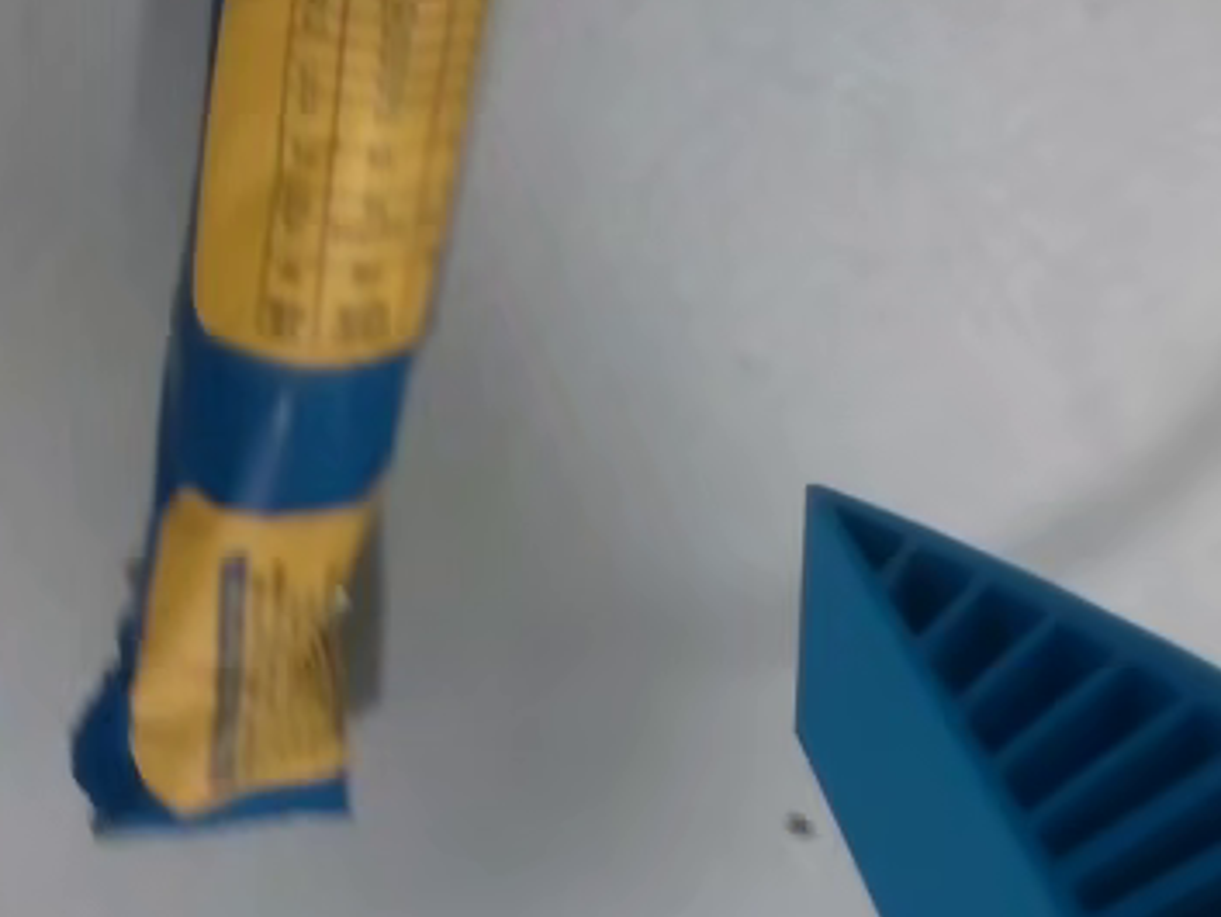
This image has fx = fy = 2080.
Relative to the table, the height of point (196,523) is 0.03 m.
